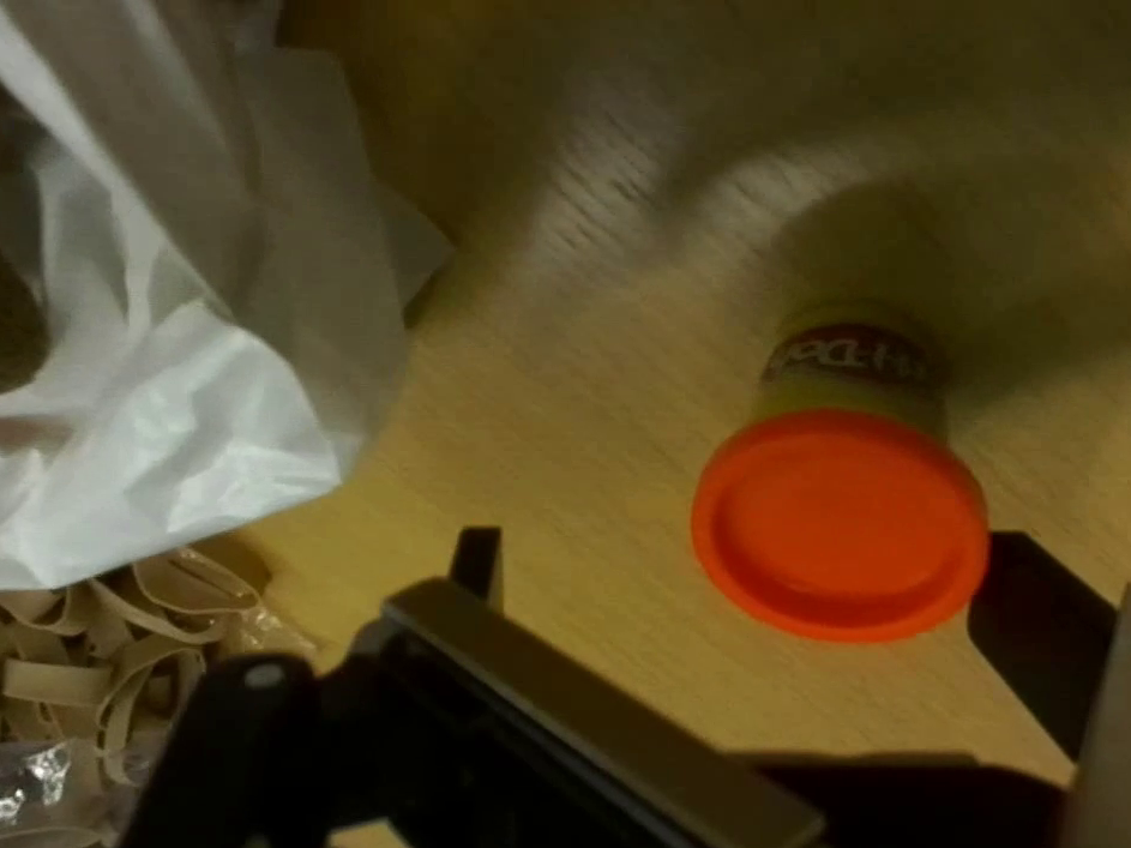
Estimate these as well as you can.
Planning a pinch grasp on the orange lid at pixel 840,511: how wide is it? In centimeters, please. About 4.7 cm.
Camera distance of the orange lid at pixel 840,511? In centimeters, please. About 14.7 cm.
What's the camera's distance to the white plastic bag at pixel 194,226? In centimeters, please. About 11.4 cm.
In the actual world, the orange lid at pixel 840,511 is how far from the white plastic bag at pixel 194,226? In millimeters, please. About 107 mm.
